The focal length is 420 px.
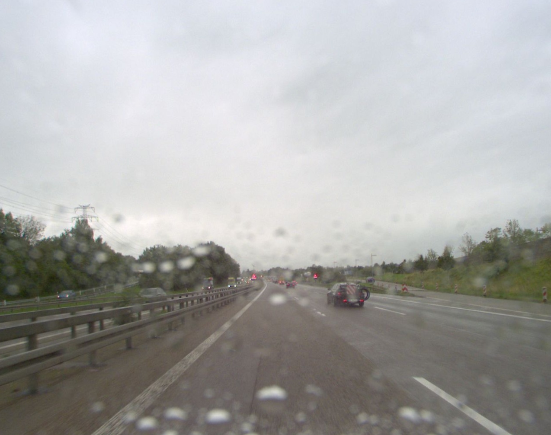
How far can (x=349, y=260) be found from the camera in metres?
23.2

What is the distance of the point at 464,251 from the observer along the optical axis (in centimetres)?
7948

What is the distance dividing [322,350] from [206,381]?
3450mm

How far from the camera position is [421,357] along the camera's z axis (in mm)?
7999

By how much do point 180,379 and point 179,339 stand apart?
5.15 metres

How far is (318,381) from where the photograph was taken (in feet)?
19.9

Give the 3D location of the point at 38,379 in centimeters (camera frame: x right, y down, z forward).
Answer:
(-388, 260, 648)

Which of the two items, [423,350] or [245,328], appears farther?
[245,328]

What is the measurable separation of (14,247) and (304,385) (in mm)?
73645

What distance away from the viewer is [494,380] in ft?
19.8

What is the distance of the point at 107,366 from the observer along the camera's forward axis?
24.8 feet

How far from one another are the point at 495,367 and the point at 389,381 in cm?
228

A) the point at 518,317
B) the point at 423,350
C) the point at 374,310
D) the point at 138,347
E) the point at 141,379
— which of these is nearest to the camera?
the point at 141,379

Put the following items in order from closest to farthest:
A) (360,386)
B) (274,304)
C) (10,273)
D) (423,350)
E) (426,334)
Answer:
(360,386) < (423,350) < (426,334) < (274,304) < (10,273)

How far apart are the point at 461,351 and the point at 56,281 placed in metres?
81.9

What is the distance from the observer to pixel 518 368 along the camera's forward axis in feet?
22.6

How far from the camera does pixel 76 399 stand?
5.36 metres

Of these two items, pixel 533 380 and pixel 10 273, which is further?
pixel 10 273

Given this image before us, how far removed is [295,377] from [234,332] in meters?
6.66

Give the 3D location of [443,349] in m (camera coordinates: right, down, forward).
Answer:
(3.66, 2.85, 8.92)

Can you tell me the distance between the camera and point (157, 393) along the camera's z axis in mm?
5591

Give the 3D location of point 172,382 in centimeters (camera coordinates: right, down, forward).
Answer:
(-162, 253, 620)
